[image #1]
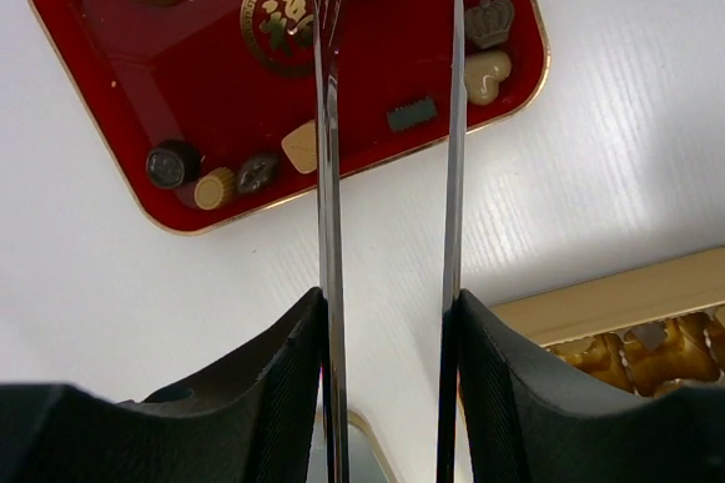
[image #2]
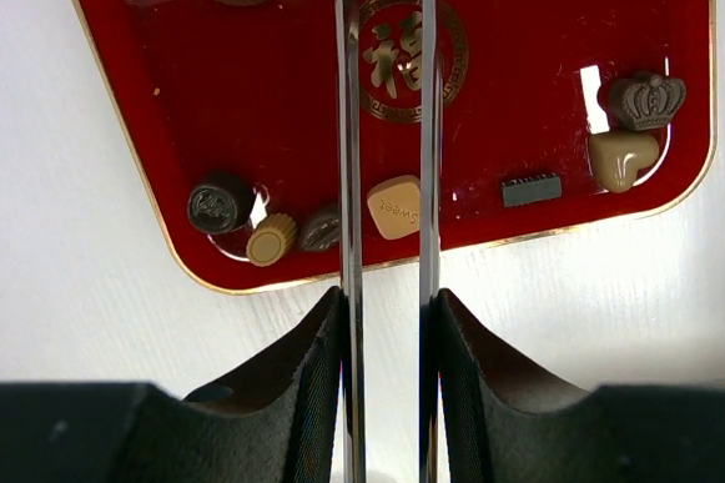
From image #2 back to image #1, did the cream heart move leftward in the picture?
yes

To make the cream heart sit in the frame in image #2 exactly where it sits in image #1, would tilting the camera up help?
no

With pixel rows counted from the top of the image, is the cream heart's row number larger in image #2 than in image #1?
yes

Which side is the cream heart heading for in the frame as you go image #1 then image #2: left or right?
right

